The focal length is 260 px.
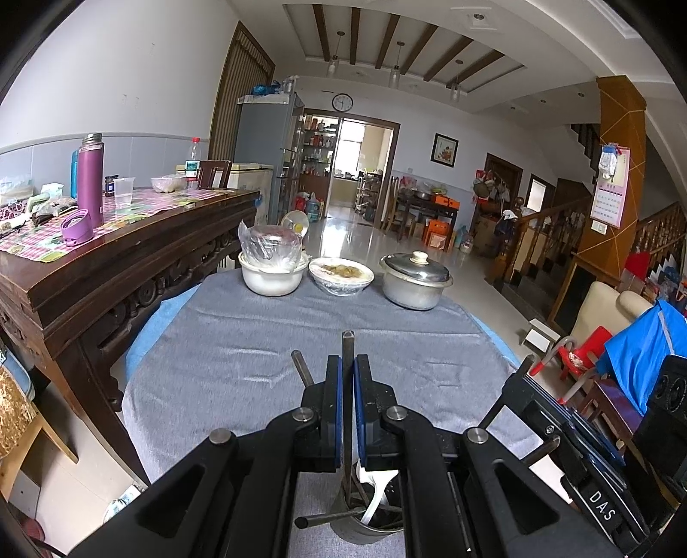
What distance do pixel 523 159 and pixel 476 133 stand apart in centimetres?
123.2

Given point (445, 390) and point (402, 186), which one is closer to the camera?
point (445, 390)

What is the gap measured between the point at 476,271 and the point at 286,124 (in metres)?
3.194

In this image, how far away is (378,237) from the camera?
4.054m

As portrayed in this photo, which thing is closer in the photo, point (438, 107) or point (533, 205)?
point (438, 107)

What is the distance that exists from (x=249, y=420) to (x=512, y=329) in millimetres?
2383

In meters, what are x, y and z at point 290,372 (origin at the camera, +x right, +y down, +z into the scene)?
(-0.089, 0.132, 0.428)

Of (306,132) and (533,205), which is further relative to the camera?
(533,205)

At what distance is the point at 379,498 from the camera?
0.191m

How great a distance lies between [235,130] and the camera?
2472mm

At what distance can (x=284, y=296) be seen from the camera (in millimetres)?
657

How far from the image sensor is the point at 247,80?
7.355 feet

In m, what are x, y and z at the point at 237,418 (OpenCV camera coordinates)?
(-0.149, 0.174, 0.321)

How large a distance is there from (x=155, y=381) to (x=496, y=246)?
4963 mm

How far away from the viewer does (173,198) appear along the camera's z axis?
2.210ft

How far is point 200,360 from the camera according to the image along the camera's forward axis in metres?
0.399

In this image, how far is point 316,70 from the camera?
3.169 metres
